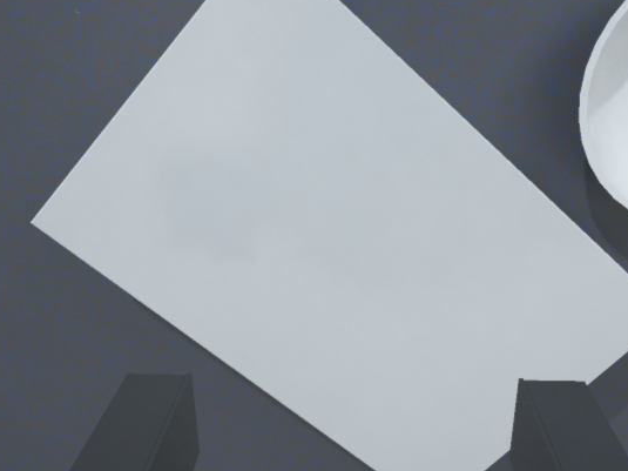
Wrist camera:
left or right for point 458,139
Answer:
Right.
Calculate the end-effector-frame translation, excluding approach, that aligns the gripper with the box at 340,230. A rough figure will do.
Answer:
Left by 6 millimeters / up by 7 millimeters.
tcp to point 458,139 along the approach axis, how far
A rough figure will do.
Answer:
95 millimeters.
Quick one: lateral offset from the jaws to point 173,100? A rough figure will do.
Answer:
Left by 65 millimeters.
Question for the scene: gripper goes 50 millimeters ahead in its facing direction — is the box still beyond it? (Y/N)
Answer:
Y.
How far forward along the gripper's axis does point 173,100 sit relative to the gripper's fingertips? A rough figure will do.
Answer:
92 millimeters.
